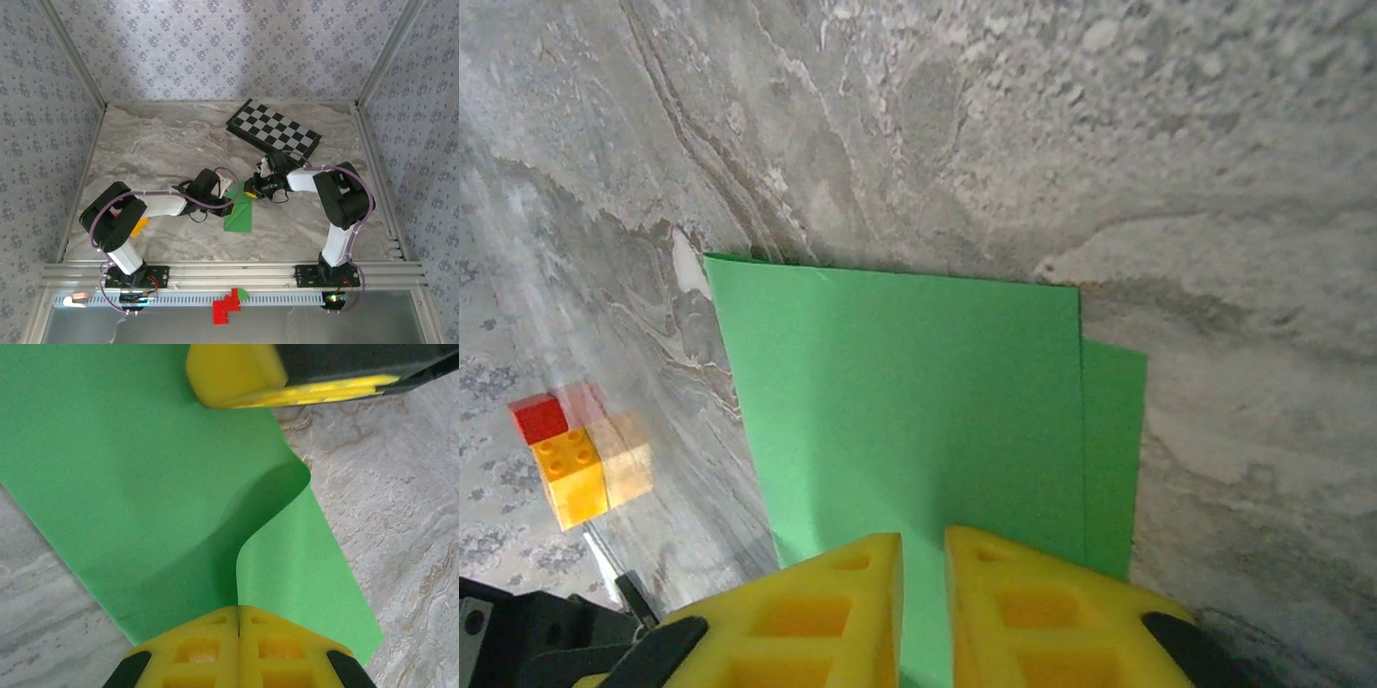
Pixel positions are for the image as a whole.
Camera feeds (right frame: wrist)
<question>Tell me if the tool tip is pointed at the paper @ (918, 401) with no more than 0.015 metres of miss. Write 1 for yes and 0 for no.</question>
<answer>0</answer>
